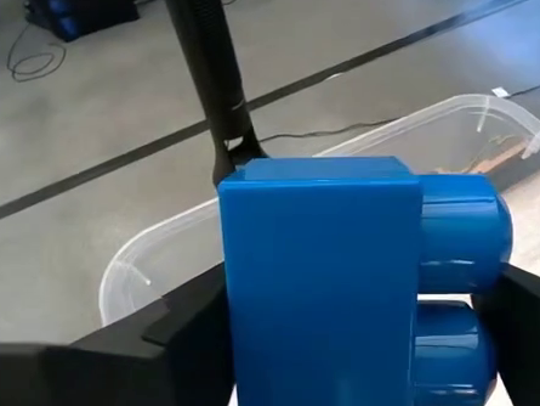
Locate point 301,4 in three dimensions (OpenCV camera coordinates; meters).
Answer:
(0.198, -1.217, 2.392)

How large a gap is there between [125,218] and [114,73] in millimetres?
979

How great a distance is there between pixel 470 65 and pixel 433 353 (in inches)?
84.22

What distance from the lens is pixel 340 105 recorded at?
71.07 inches

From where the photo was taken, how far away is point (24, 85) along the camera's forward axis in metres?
2.174

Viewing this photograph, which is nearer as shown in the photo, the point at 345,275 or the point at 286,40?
the point at 345,275

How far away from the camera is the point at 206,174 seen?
1618 mm

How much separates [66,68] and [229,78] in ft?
4.785

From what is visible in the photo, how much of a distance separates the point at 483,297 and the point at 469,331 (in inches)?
0.42

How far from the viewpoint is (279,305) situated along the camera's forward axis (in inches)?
3.04

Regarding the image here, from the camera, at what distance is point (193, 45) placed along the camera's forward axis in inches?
42.01

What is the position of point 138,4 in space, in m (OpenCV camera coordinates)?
(-0.815, -1.251, 2.569)

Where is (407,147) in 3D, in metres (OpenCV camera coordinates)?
(0.087, -0.035, 0.239)

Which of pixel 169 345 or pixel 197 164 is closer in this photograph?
pixel 169 345

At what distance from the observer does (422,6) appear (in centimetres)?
221.9

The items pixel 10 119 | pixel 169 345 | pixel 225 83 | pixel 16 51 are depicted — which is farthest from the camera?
pixel 16 51

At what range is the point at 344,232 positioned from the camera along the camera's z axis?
0.072m

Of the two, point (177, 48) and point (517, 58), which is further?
point (177, 48)

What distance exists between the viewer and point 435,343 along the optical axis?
8.2 cm

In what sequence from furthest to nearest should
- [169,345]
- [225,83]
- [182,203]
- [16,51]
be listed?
[16,51] > [182,203] > [225,83] > [169,345]

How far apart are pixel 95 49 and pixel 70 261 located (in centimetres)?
139.7

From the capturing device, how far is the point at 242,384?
0.083m
